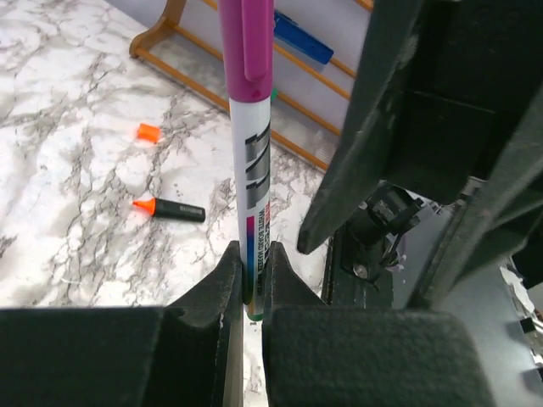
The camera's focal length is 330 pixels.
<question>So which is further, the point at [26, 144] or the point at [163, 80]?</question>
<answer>point at [163, 80]</answer>
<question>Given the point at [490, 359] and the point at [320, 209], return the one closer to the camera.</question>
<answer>point at [320, 209]</answer>
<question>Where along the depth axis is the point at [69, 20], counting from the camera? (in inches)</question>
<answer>24.0</answer>
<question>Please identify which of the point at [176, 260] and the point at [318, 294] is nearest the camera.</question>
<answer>point at [176, 260]</answer>
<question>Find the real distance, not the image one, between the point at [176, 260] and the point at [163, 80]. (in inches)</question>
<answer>15.4</answer>
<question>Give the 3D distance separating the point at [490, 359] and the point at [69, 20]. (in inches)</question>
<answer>39.9</answer>
